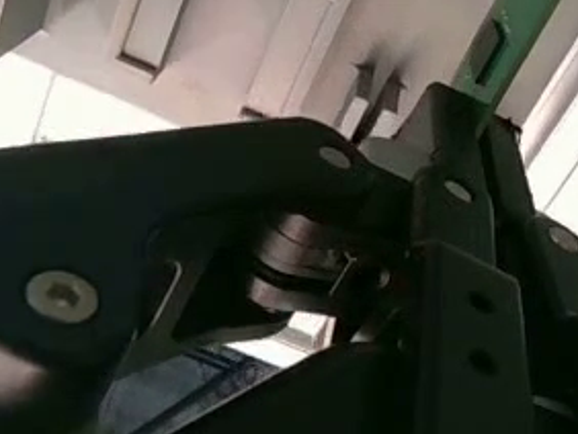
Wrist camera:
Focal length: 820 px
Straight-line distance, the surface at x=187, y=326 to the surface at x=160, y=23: 176 mm.
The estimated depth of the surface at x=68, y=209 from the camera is 88 mm.
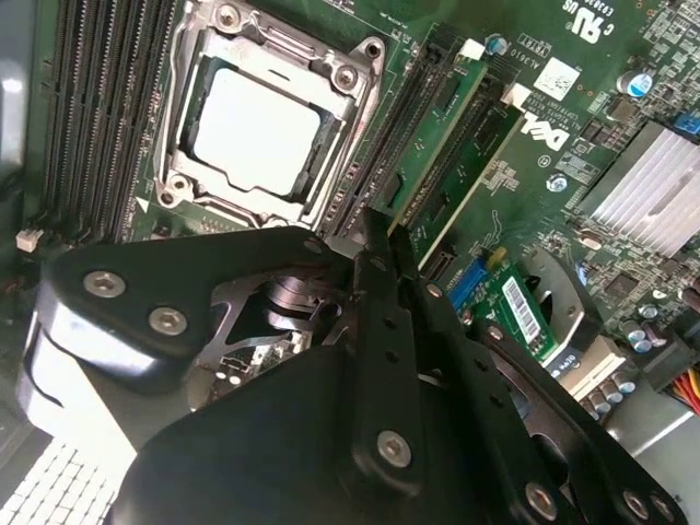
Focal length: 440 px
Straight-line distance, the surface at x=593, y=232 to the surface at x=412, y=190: 88 mm.
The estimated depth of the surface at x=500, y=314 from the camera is 172 mm.
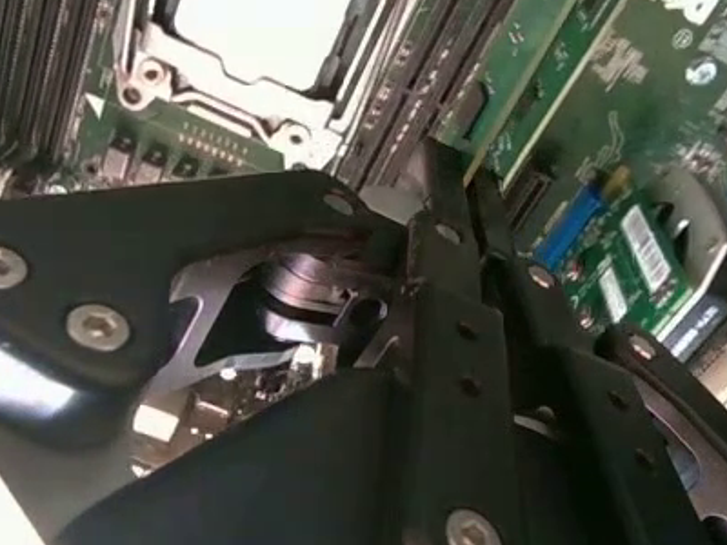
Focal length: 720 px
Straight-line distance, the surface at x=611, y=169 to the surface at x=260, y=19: 116 mm.
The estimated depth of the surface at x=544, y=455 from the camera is 92 mm.
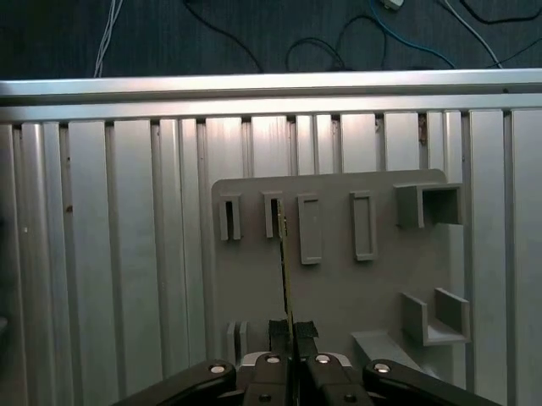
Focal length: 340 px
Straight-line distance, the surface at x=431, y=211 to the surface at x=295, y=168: 125 mm.
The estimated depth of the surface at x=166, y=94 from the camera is 293 mm.
